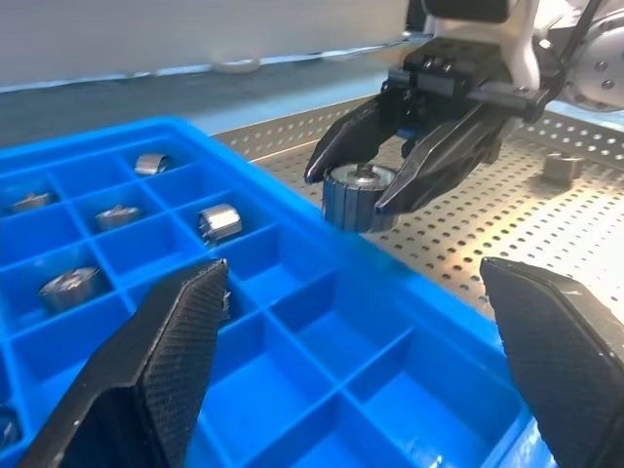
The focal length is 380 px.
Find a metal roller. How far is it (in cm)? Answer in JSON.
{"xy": [354, 187], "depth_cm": 16.5}
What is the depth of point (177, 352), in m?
0.072
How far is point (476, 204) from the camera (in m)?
0.368
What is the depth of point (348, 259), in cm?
21.4
